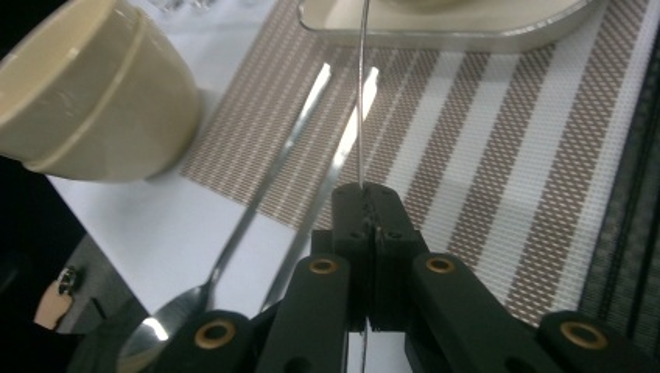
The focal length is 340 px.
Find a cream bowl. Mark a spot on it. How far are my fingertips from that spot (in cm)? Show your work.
Where the fingertips would meet: at (356, 212), depth ≈ 11.2 cm
Cream bowl: at (131, 139), depth ≈ 19.7 cm
Forward = object depth − fingertip depth = 19.7 − 11.2 = 8.5 cm
Right of the fingertips ≈ -12.5 cm
Down from the fingertips ≈ -3.7 cm
Total distance = √(forward² + right² + down²) = √(8.5² + (-12.5)² + (-3.7)²) = 15.6 cm
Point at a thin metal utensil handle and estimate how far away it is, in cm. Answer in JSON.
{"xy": [319, 86], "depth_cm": 19.1}
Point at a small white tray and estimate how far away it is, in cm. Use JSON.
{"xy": [486, 19], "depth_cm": 14.6}
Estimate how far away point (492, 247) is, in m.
0.112
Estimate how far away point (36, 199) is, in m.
1.176
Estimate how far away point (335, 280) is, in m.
0.067
